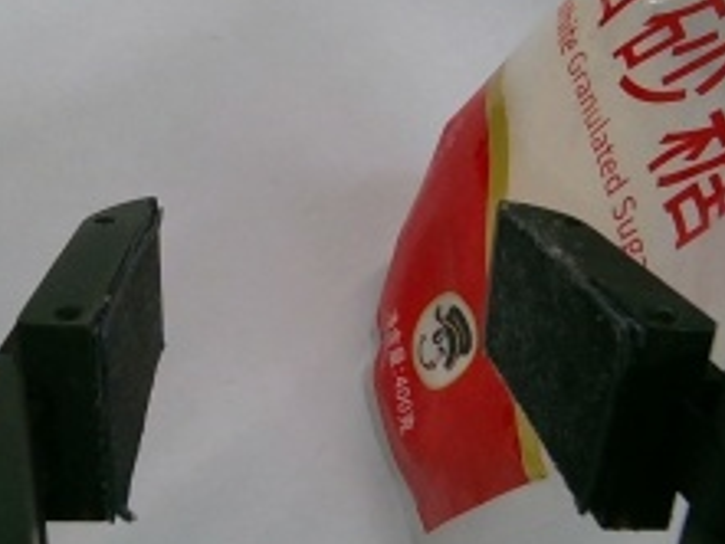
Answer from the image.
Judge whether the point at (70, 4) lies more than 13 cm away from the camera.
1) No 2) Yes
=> 2) Yes
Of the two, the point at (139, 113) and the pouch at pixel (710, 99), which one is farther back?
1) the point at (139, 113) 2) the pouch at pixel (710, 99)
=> 1) the point at (139, 113)
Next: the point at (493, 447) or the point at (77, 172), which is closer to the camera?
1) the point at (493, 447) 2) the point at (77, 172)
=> 1) the point at (493, 447)
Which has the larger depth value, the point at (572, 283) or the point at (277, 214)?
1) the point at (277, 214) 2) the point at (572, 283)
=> 1) the point at (277, 214)
